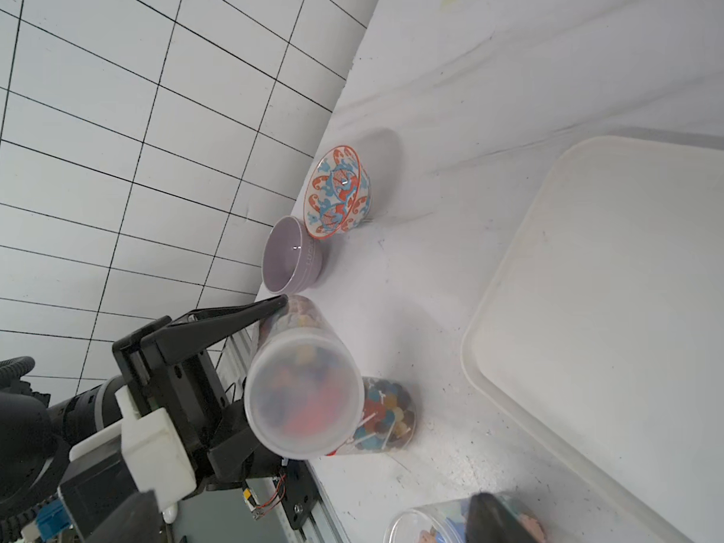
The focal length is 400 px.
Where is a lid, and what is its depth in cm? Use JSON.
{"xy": [304, 390], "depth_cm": 17.9}
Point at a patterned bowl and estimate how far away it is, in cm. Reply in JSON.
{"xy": [332, 183], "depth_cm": 58.4}
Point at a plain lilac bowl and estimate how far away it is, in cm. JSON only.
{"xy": [297, 279], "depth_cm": 56.9}
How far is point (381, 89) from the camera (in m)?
0.578
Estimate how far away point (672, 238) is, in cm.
27.6
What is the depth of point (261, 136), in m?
0.688
